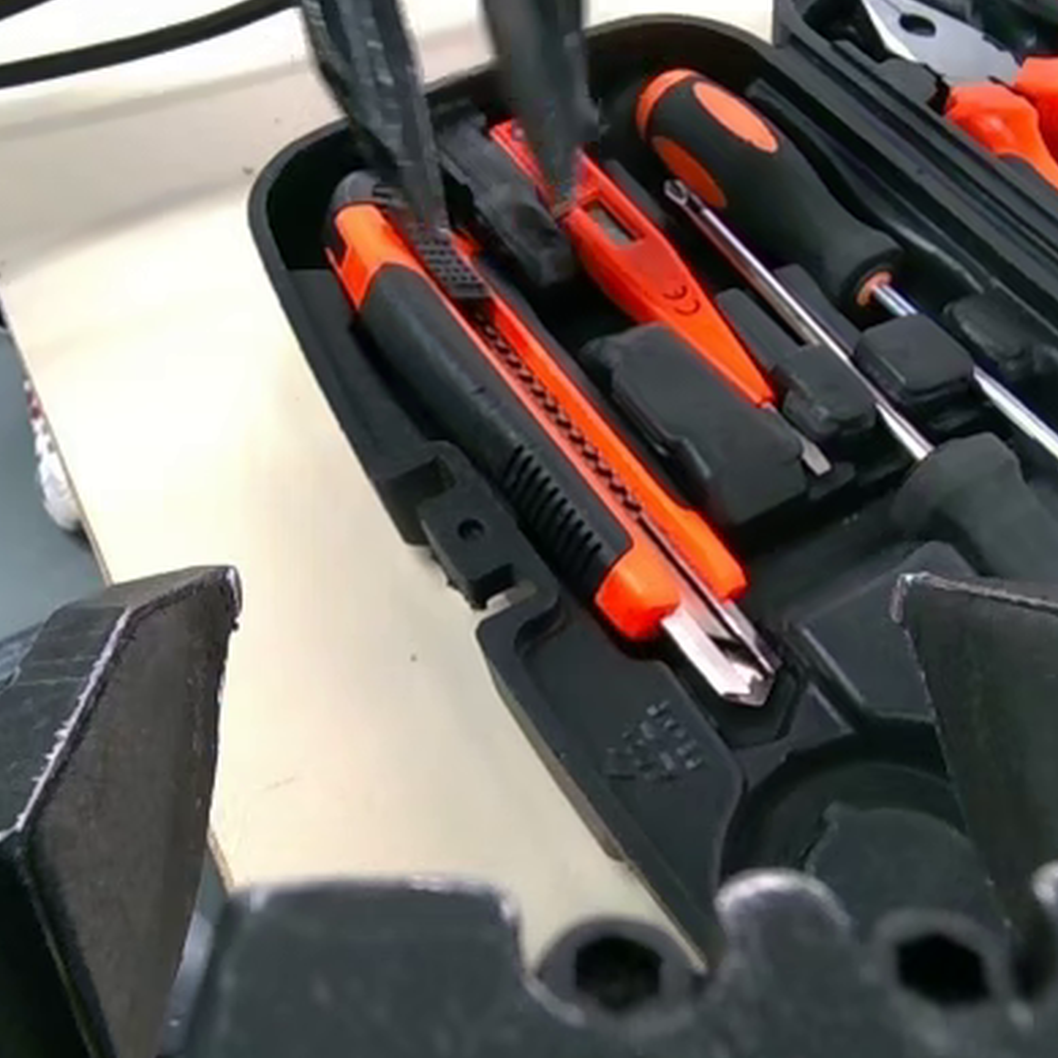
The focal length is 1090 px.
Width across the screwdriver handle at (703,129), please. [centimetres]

2.1

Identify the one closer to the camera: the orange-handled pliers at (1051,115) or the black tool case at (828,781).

black tool case

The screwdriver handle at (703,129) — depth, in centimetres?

25.9

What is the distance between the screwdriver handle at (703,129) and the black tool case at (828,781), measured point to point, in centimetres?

16.2

